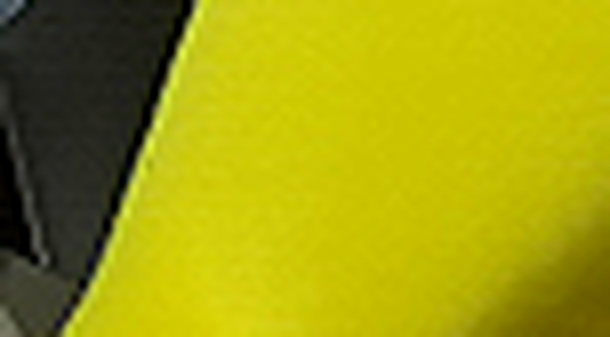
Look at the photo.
Range to the spot at [60, 52]? No need to be exact.
Answer: It's 462 mm away.
i need the depth for the spot at [76, 244]
No need to be exact.
Answer: 467 mm or so.
So how far away from us is the spot at [124, 132] in this picture? No need to be exact.
Answer: Depth: 434 mm.
the depth at the spot at [20, 220]? No need to be exact.
Answer: It's about 488 mm away.
Tell me if the spot at [4, 228] is beyond 300 mm from the camera.
Answer: Yes
